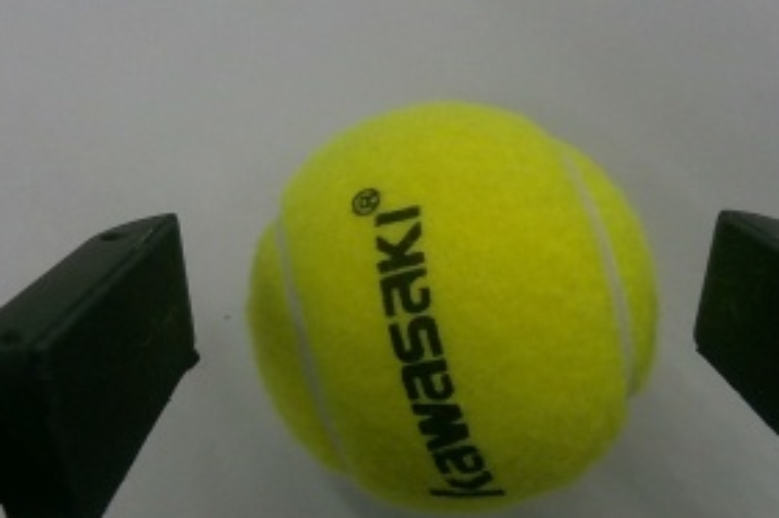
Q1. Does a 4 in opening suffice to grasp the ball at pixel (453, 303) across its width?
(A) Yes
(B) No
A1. (A)

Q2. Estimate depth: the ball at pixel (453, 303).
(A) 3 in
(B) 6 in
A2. (A)

